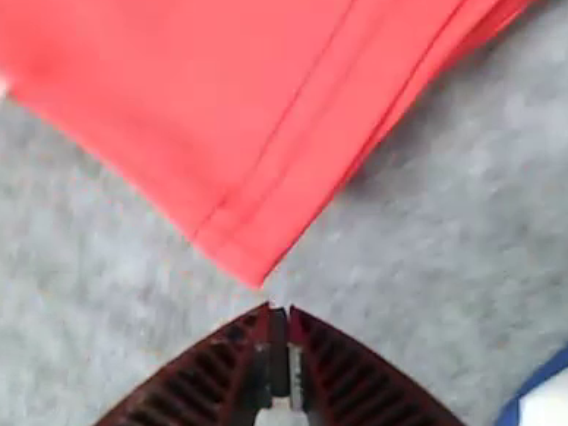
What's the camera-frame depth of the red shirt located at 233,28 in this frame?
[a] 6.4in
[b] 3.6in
a
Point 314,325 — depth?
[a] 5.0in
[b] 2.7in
a
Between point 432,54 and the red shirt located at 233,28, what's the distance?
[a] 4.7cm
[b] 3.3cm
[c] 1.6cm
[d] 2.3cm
a
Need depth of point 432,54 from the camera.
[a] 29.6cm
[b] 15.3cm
b
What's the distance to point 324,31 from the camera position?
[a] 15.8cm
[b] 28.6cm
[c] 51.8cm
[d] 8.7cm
a
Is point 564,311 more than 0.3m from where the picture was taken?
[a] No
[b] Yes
a
